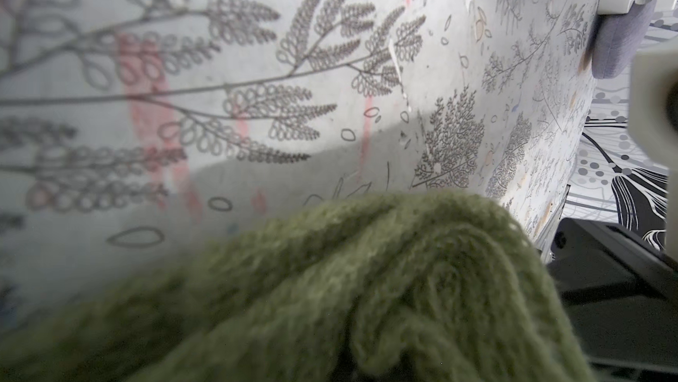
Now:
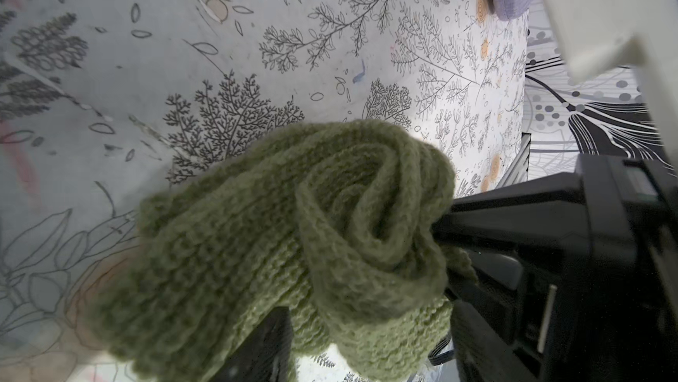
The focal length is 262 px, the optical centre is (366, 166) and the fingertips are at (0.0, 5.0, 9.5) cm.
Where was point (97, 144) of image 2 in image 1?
[398, 129]
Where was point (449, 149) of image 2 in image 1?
[533, 186]
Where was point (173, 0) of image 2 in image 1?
[464, 17]
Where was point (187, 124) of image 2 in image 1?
[437, 125]
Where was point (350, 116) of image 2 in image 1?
[502, 141]
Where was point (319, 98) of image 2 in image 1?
[494, 120]
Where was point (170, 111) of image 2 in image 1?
[434, 111]
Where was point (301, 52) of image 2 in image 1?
[499, 78]
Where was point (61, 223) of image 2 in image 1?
[364, 193]
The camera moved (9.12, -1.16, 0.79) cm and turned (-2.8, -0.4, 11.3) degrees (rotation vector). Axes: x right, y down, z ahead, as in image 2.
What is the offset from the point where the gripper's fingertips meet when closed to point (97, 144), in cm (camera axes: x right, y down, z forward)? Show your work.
In image 1: (398, 129)
Lens distortion: small
Corrected for the turn = (398, 129) rotated by (2.8, 0.4, -11.3) degrees = (391, 110)
Shift in x = 391 − 97 = 294 px
Pixels from centre = 391 − 366 = 25 px
Depth = (focal length × move right − pixels from centre × move ahead) ÷ shift = (262 × 9.12 − 25 × 0.79) ÷ 294 = (2389.44 − 19.75) ÷ 294 = 2369.69 ÷ 294 = 8.1 cm
Right of the camera = (x − centre x) × depth ÷ focal length = (97 − 366) × 8.1 ÷ 262 = -8.3 cm
Down from the camera = (y − centre y) × depth ÷ focal length = (144 − 166) × 8.1 ÷ 262 = -0.7 cm
Offset = (right, down, depth) − fingertips = (-8.3, -0.7, 8.1) − (0.0, 5.0, 9.5) = (-8.3, -5.7, -1.4) cm
Would closing now pinch that exact spot? no
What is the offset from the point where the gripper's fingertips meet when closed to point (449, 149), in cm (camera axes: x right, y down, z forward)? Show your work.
In image 1: (533, 186)
Lens distortion: small
Corrected for the turn = (533, 186) rotated by (2.8, 0.4, -11.3) degrees = (535, 140)
Shift in x = 535 − 449 = 86 px
Pixels from centre = 535 − 366 = 169 px
Depth = (focal length × move right − pixels from centre × move ahead) ÷ shift = (262 × 9.12 − 169 × 0.79) ÷ 86 = (2389.44 − 133.51) ÷ 86 = 2255.93 ÷ 86 = 26.2 cm
Right of the camera = (x − centre x) × depth ÷ focal length = (449 − 366) × 26.2 ÷ 262 = 8.3 cm
Down from the camera = (y − centre y) × depth ÷ focal length = (149 − 166) × 26.2 ÷ 262 = -1.7 cm
Offset = (right, down, depth) − fingertips = (8.3, -1.7, 26.2) − (0.0, 5.0, 9.5) = (8.3, -6.7, 16.7) cm
Would closing now pinch that exact spot? no
